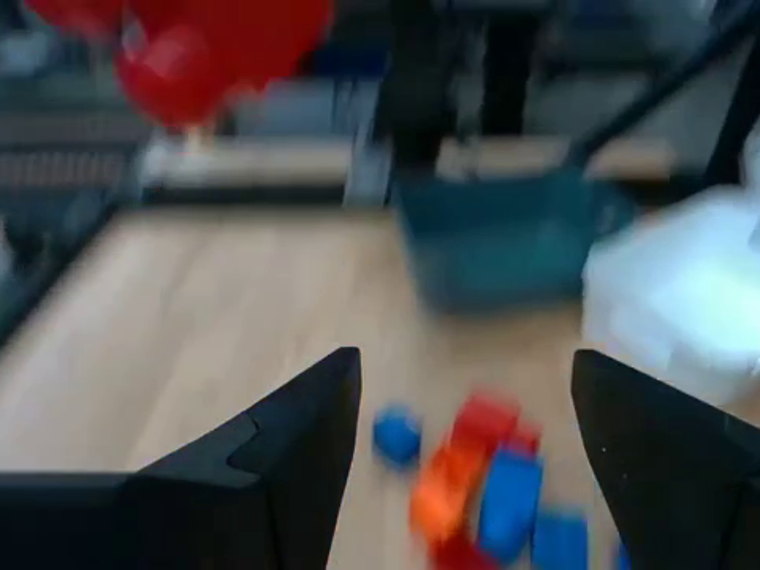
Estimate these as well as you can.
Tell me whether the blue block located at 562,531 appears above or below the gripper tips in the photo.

below

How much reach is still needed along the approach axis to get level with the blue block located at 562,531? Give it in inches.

5.4 inches

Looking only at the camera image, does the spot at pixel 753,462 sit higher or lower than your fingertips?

lower

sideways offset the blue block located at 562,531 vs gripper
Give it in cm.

right 7.3 centimetres

